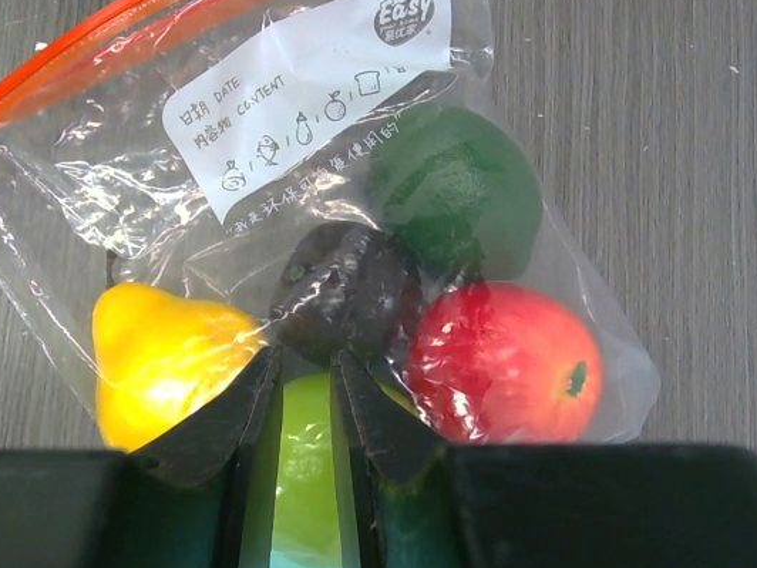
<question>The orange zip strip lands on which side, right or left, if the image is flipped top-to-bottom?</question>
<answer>left</answer>
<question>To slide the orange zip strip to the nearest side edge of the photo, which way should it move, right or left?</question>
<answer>left</answer>
